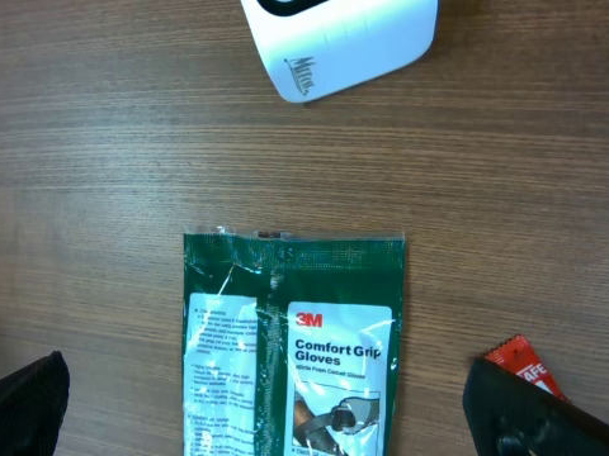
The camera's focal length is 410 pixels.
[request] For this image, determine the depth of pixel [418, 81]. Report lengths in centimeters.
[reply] 24.9 centimeters
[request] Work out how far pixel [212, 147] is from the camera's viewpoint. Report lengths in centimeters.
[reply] 27.0 centimeters
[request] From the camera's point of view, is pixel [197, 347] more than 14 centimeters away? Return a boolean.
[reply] true
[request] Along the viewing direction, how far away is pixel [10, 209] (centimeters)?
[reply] 29.7 centimeters
